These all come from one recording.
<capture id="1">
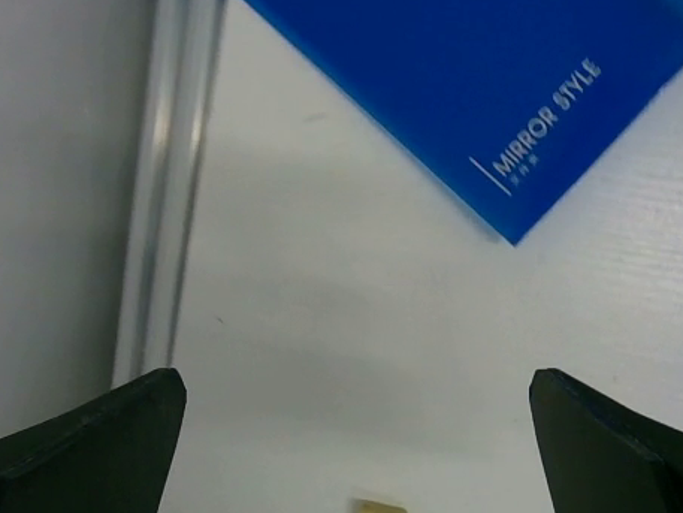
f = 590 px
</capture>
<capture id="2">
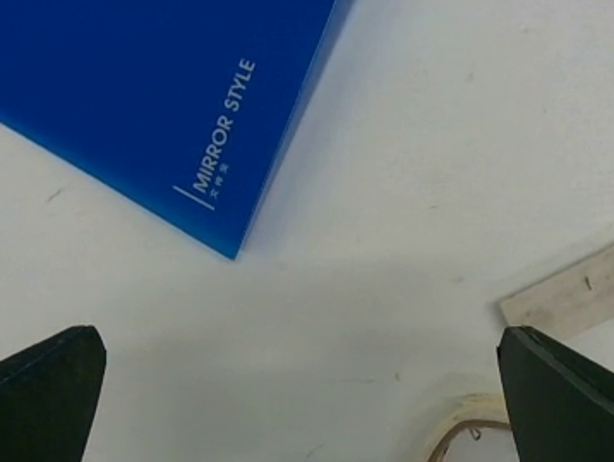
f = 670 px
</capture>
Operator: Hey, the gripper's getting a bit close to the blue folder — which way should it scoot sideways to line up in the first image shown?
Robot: right
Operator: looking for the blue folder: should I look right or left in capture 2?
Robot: left
